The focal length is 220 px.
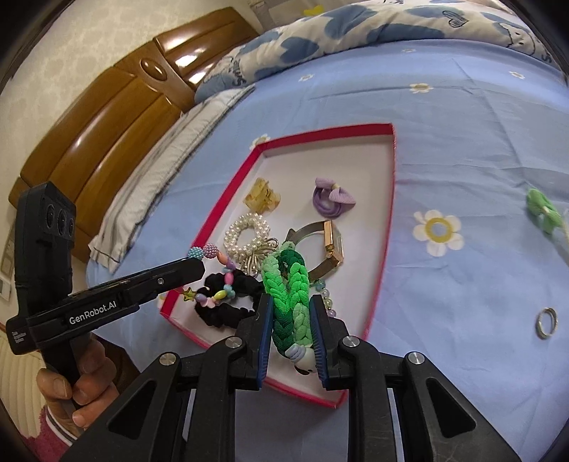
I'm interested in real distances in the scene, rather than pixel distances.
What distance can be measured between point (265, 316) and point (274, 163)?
26.9 cm

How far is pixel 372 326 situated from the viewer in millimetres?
143

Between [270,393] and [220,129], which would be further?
[220,129]

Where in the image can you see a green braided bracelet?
(288, 291)

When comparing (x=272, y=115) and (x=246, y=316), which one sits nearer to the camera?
(x=246, y=316)

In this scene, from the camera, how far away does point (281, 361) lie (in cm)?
15.7

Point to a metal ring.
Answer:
(547,322)

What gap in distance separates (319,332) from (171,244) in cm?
32.4

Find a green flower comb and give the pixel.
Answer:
(542, 210)

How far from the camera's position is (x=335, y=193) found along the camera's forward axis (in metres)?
0.21

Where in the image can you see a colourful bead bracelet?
(213,277)

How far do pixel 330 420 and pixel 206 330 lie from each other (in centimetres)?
14.9

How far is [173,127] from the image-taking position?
73.6 centimetres

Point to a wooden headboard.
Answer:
[107,117]

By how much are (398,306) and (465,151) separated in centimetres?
19.6

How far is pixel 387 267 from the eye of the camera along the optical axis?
162 mm

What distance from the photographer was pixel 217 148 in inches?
18.52

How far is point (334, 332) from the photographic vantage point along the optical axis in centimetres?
8.9

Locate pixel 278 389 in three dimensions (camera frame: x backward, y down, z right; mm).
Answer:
(-119, 94, -7)

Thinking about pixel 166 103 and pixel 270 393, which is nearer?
pixel 270 393

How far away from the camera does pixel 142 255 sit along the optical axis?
0.37 meters

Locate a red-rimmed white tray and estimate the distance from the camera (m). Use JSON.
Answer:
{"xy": [389, 178], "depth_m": 0.206}

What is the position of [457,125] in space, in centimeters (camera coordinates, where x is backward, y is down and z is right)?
(-19.1, -15.6, 22.1)
